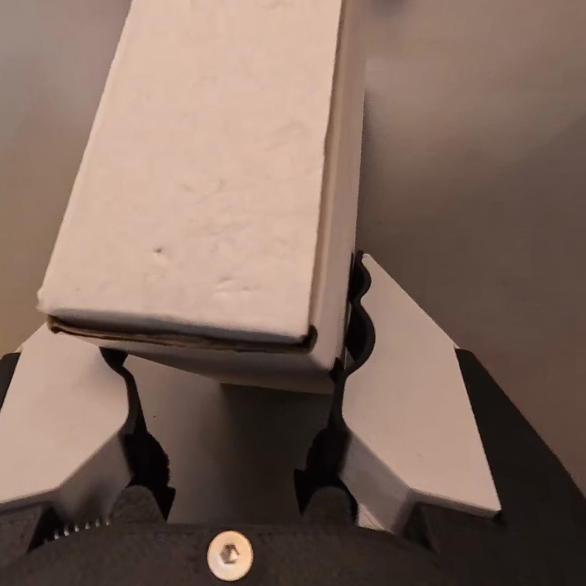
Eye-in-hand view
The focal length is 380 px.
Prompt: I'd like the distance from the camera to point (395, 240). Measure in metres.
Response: 0.173 metres.

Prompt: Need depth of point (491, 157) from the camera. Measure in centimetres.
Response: 17.9 centimetres.

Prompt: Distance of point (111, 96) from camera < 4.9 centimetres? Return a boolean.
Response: False

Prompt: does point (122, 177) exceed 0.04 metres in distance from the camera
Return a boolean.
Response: True

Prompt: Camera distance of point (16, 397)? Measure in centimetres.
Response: 7.0 centimetres.

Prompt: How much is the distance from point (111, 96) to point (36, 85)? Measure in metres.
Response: 0.243 metres.

